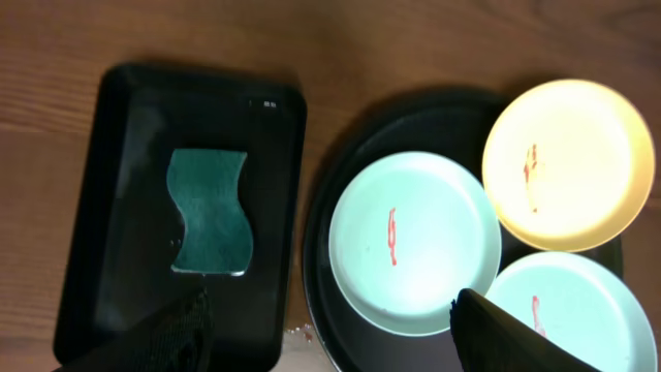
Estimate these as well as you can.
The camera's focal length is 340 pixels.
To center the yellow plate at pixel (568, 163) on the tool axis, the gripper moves 269 mm right and 71 mm down.
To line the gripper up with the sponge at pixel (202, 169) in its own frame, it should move 121 mm left and 51 mm down.
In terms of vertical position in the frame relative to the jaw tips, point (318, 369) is further down.
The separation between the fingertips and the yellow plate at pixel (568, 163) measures 396 mm.
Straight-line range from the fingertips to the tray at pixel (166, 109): 321 mm.
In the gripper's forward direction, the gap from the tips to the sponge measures 216 mm.
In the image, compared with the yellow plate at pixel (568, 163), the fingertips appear lower.
